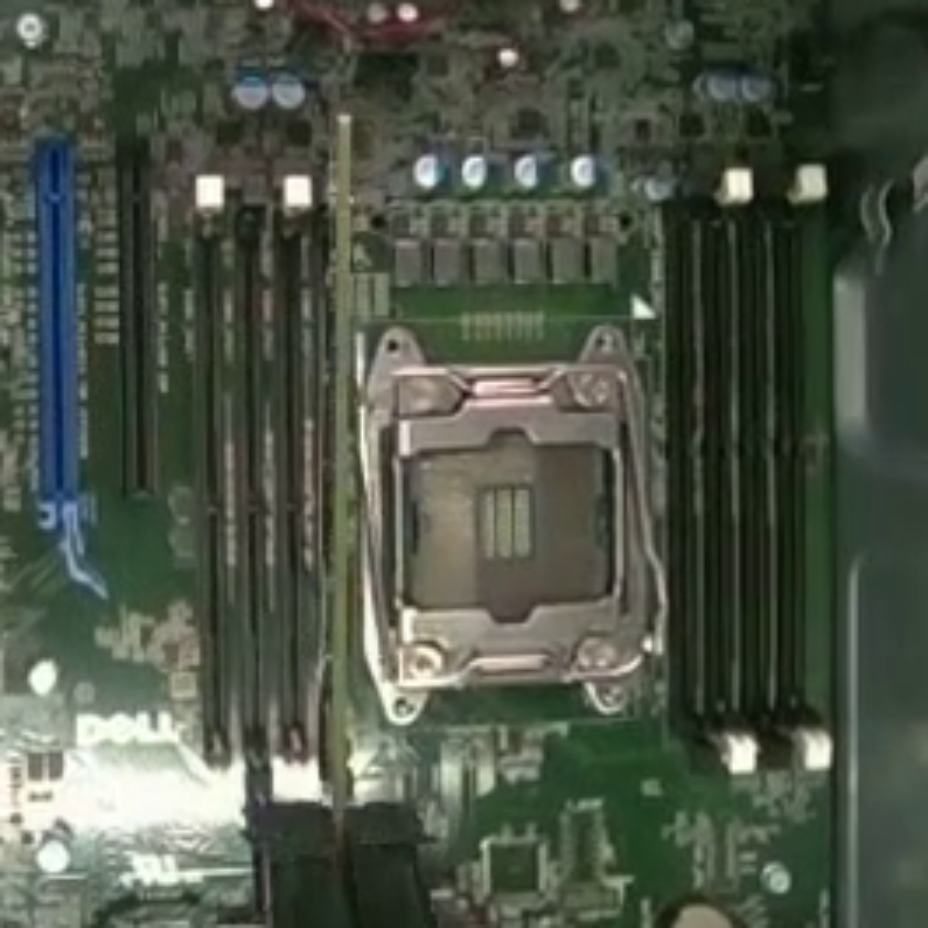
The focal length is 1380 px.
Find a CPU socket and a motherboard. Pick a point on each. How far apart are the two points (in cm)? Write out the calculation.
CPU socket: pixel (509, 513), depth ≈ 36.2 cm
Motherboard: pixel (176, 404), depth ≈ 35.6 cm
Offset across the image ≈ 9.1 cm
Depth offset = 36.2 - 35.6 = 0.6 cm
Distance = √(offset across the image² + depth offset²) = √(9.1² + 0.6²) = 9.1 cm
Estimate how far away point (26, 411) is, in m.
0.352
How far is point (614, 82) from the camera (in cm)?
36.7
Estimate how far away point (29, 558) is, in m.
0.353
